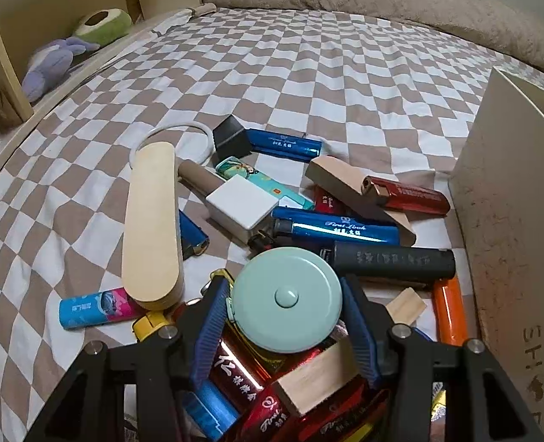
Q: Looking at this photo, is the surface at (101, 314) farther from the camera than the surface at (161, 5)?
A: nope
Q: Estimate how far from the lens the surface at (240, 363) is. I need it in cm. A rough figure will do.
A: 11 cm
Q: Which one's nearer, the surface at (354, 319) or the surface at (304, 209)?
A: the surface at (354, 319)
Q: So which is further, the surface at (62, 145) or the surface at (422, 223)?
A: the surface at (62, 145)
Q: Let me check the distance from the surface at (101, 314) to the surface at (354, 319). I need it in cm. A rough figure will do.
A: 14 cm
